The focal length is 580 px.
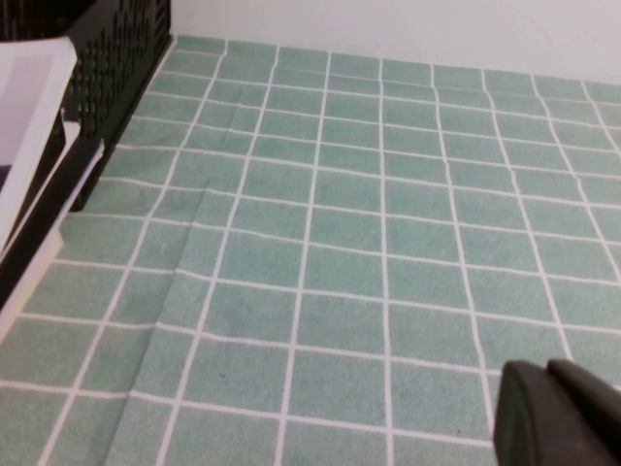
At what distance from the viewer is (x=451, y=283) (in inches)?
12.98

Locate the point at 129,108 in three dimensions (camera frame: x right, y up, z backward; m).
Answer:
(-0.122, 0.093, -0.415)

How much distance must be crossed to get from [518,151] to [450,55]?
5.38 inches

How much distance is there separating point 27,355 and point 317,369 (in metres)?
0.133

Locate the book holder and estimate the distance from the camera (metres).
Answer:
(108,68), 0.360 metres

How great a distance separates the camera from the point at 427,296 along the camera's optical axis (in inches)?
12.64

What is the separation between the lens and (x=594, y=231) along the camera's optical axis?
1.232 ft

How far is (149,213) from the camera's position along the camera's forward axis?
34.6 centimetres

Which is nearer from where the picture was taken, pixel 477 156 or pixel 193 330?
pixel 193 330

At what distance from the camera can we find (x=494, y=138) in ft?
1.455

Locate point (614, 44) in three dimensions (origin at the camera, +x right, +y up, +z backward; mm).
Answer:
(269, 169, -510)

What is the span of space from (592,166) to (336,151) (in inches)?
7.37

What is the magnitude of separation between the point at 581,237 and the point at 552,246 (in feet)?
0.079

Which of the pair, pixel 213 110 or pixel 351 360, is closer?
pixel 351 360

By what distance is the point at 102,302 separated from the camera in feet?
0.971

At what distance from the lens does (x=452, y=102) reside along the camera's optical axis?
47.7 cm

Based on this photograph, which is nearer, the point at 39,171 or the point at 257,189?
the point at 39,171

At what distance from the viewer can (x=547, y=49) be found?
515 mm
